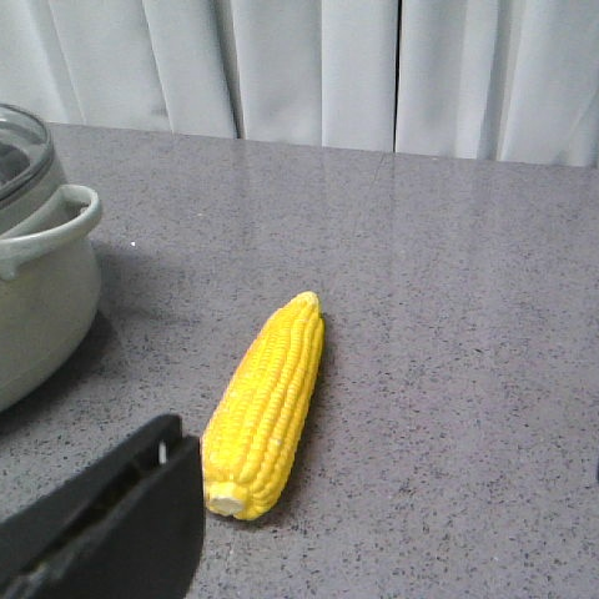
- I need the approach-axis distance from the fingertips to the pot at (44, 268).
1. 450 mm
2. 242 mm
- 2
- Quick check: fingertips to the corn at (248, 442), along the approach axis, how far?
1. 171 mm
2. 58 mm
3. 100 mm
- 1
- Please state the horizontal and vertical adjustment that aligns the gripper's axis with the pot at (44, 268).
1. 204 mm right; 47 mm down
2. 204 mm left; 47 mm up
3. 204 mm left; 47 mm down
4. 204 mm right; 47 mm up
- 3
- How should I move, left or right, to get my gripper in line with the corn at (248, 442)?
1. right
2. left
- 2
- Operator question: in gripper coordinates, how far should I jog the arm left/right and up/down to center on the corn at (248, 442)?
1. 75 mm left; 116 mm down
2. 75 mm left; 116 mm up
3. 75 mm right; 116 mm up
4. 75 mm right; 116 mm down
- 1
